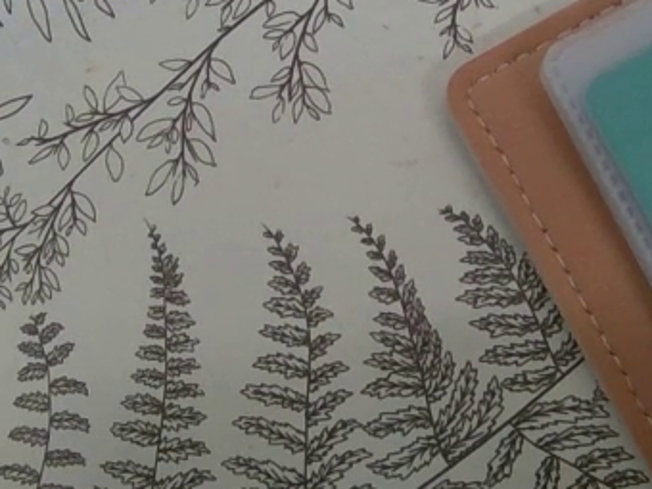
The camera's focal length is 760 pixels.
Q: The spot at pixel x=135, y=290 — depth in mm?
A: 113 millimetres
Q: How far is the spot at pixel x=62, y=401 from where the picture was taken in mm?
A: 115 millimetres
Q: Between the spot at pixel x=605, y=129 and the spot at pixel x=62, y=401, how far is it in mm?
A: 86 millimetres
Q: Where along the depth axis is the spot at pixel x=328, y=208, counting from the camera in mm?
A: 109 millimetres
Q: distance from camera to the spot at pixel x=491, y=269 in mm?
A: 105 millimetres
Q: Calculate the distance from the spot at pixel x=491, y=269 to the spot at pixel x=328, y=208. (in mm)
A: 24 millimetres
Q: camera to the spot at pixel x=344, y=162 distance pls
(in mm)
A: 109 millimetres
